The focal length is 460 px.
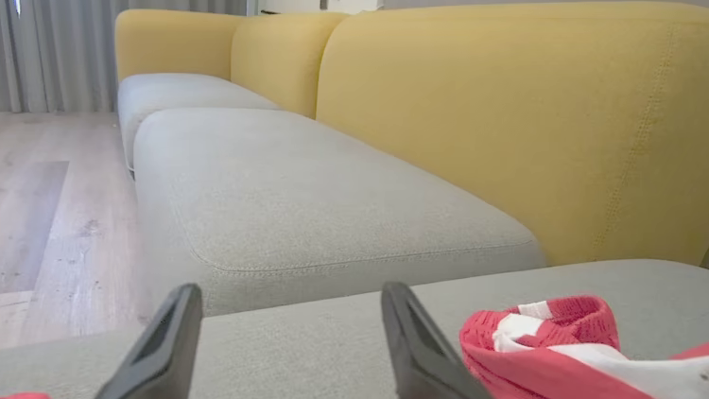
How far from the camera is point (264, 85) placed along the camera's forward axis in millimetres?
2074

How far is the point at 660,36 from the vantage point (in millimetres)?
701

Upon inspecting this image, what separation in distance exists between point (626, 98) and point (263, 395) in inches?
26.32

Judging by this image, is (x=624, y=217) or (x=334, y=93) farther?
(x=334, y=93)

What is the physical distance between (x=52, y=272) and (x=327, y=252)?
882 mm

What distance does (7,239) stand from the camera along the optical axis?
1.196m

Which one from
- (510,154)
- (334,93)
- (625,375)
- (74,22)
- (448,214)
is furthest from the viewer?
(74,22)

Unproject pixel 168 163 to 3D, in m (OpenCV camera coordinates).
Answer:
(-0.360, -0.073, 0.876)

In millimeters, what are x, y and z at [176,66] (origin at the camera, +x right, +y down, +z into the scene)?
(-977, -731, 2531)

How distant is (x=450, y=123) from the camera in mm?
1018

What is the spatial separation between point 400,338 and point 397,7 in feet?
6.049

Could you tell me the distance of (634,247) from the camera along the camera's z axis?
76.0 centimetres

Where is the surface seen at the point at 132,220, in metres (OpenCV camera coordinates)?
(-0.714, 0.064, 1.416)

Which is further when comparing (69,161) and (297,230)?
(69,161)

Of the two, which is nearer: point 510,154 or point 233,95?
point 510,154

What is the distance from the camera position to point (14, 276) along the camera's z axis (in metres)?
1.022

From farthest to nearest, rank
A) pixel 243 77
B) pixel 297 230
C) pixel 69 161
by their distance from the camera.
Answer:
pixel 243 77, pixel 69 161, pixel 297 230

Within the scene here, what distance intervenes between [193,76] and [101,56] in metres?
1.278

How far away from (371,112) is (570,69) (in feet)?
1.950

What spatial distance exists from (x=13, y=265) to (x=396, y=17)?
3.893 feet

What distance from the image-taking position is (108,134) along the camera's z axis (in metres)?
2.493

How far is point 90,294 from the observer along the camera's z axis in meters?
0.990

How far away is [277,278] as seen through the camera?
1.755 feet
